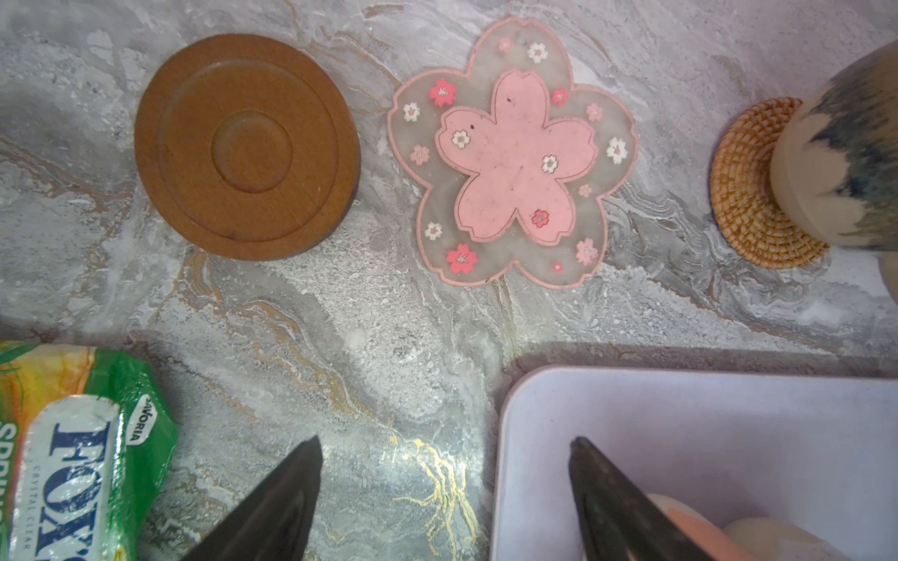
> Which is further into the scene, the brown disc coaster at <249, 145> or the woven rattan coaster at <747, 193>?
The woven rattan coaster
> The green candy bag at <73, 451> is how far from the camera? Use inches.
About 5.8 in
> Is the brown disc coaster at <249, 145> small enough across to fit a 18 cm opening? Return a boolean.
True
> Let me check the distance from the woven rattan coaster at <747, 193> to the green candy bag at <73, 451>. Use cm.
About 40.3 cm
